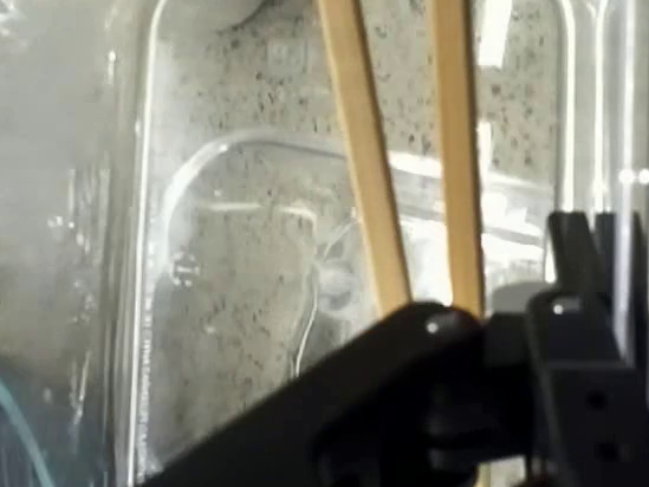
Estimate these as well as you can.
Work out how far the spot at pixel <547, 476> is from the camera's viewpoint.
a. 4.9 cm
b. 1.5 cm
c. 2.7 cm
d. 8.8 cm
d
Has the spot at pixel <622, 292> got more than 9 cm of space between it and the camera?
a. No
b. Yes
b
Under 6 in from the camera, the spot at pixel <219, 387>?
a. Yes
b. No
b
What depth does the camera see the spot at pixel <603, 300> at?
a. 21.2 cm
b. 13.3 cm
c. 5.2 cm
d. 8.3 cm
b
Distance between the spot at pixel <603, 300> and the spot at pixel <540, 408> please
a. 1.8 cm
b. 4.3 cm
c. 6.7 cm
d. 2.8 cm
b
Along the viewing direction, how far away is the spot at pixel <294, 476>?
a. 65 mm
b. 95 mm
b
